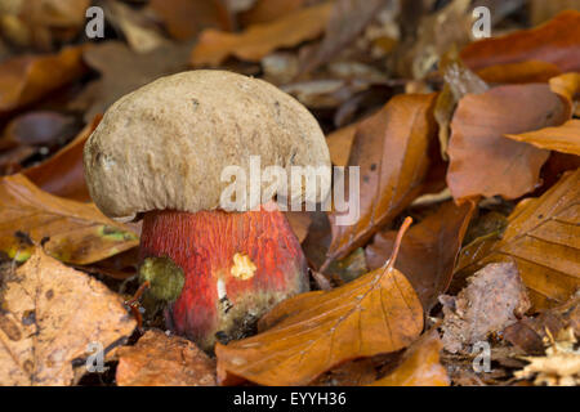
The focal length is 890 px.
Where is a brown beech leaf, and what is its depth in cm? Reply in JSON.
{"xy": [326, 330], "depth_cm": 27.4}
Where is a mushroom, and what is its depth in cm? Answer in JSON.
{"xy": [190, 188], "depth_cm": 27.6}
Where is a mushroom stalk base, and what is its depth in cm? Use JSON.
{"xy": [226, 268], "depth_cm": 30.2}
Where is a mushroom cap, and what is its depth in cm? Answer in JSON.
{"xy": [203, 144], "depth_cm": 27.6}
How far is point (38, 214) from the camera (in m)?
0.358
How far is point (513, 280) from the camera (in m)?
0.296
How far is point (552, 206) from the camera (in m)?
0.315
